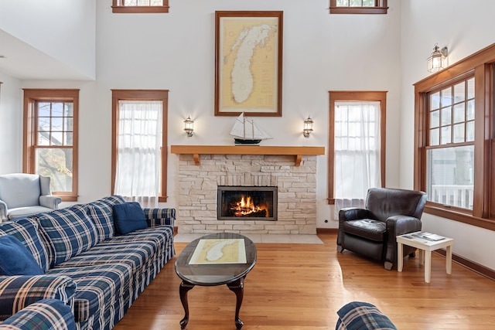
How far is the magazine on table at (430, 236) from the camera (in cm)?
292.6
